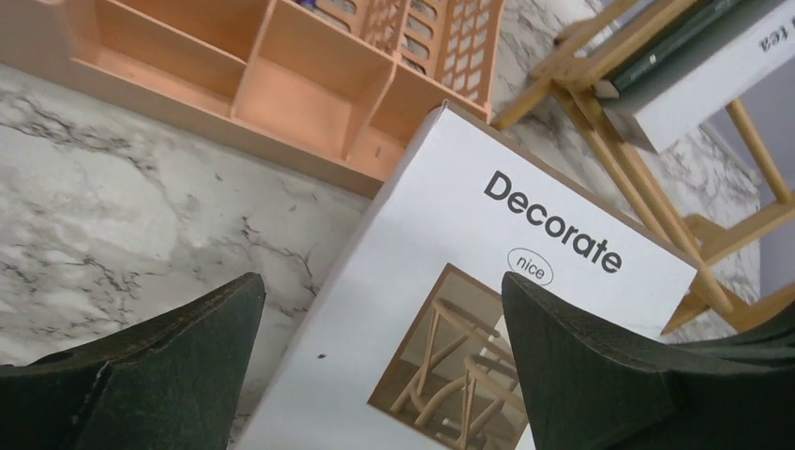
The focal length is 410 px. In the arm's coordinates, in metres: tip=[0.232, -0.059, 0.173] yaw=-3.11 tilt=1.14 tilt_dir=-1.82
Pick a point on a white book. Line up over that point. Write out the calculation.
White book: pixel (743, 46)
Going straight down, the gripper lands at: (339, 286)
Error right in the picture ≈ 0.288 m
Error up in the picture ≈ 0.180 m
Picture right, in the arm's axes = (cos(yaw), sin(yaw)) = (cos(-3.11), sin(-3.11)) = (-1.000, -0.032)
Picture up, in the arm's axes = (-sin(yaw), cos(yaw)) = (0.032, -1.000)
Move = error right × picture right + error up × picture up = 0.288 × (-1.000, -0.032) + 0.180 × (0.032, -1.000) = (-0.282, -0.189) m
Target = tip + move = (0.232, -0.059) + (-0.282, -0.189) = (-0.050, -0.248) m
Length of the move = √((-0.282)² + (-0.189)²) = 0.339 m
Lined up to begin with (within 0.02 m)? 0.339 ≥ 0.02, so no
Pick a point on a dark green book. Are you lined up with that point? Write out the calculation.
Dark green book: pixel (647, 63)
Going straight down, the gripper lands at: (339, 286)
Error right in the picture ≈ 0.241 m
Error up in the picture ≈ 0.175 m
Picture right, in the arm's axes = (cos(yaw), sin(yaw)) = (cos(-3.11), sin(-3.11)) = (-1.000, -0.032)
Picture up, in the arm's axes = (-sin(yaw), cos(yaw)) = (0.032, -1.000)
Move = error right × picture right + error up × picture up = 0.241 × (-1.000, -0.032) + 0.175 × (0.032, -1.000) = (-0.235, -0.183) m
Target = tip + move = (0.232, -0.059) + (-0.235, -0.183) = (-0.003, -0.242) m
Length of the move = √((-0.235)² + (-0.183)²) = 0.298 m
Lined up (within 0.02 m)? 0.298 ≥ 0.02, so no
